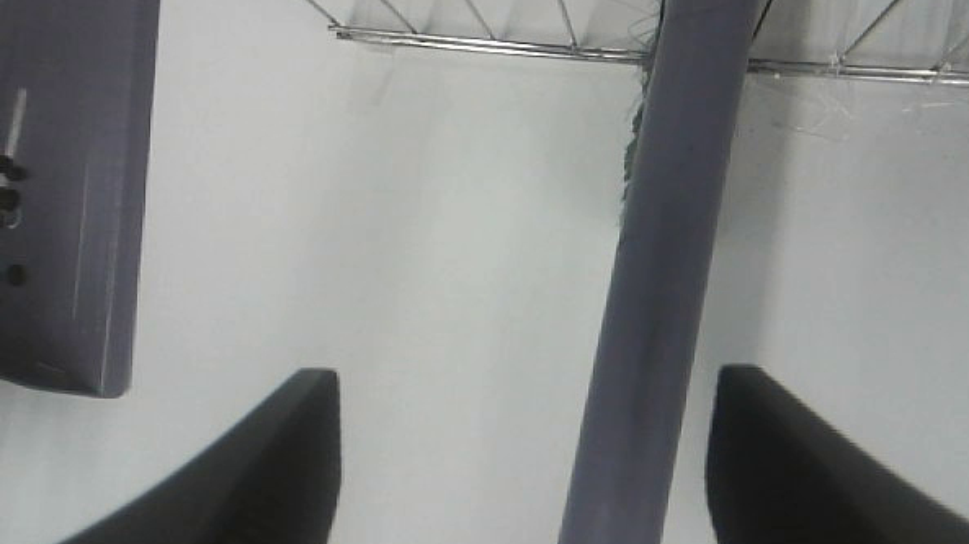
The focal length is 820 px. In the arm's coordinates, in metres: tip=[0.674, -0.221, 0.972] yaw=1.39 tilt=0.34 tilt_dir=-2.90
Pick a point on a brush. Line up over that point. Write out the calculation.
Brush: at (678, 260)
Where the gripper would land: (589, 254)
Error right in the image ≈ 0.030 m
Error up in the image ≈ 0.013 m
Image right, in the arm's axes = (cos(yaw), sin(yaw)) = (cos(1.39), sin(1.39)) = (0.180, 0.984)
Image up, in the arm's axes = (-sin(yaw), cos(yaw)) = (-0.984, 0.180)
Move = error right * image right + error up * image up = 0.030 * (0.180, 0.984) + 0.013 * (-0.984, 0.180) = (-0.007, 0.032) m
New position = tip + move = (0.674, -0.221) + (-0.007, 0.032) = (0.667, -0.189) m
Length of the move = sqrt((-0.007)^2 + 0.032^2) = 0.033 m
Lined up before the move (within 0.02 m)? 0.033 >= 0.02, so no
